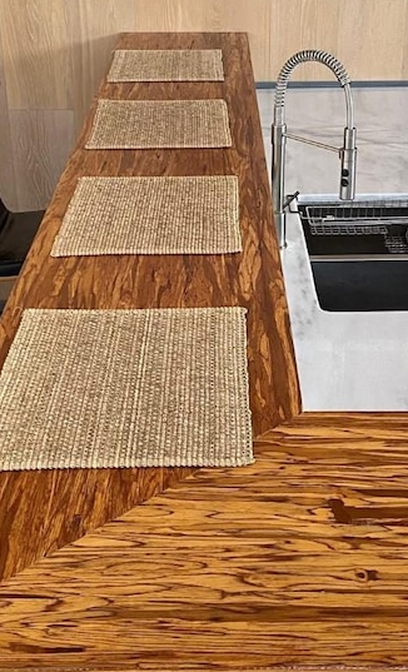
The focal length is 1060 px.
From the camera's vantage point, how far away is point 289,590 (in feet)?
3.49

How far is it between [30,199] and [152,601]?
2762 mm

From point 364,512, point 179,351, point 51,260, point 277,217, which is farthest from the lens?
point 277,217

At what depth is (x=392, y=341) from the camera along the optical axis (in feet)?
5.71

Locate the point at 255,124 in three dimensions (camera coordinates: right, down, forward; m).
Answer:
(0.12, -0.50, 2.52)

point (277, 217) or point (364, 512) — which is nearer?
point (364, 512)

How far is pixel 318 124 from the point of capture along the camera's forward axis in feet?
9.78

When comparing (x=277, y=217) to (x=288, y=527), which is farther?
(x=277, y=217)

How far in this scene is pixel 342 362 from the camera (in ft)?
5.47

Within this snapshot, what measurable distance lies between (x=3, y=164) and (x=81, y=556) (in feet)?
8.80

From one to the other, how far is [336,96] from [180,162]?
118cm

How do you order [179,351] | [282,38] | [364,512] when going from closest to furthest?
1. [364,512]
2. [179,351]
3. [282,38]

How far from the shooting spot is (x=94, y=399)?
137 cm

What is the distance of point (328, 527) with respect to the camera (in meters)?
1.16

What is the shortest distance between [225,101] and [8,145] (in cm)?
115

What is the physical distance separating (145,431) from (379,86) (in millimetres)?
2428

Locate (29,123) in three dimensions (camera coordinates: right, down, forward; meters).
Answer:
(-0.59, -0.71, 3.53)

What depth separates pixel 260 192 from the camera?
2098mm

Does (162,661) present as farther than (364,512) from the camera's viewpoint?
No

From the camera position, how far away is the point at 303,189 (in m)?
2.42

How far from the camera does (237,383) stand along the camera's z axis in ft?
4.61

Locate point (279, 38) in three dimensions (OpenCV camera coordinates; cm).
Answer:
(24, -96, 340)

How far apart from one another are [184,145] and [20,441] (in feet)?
4.01
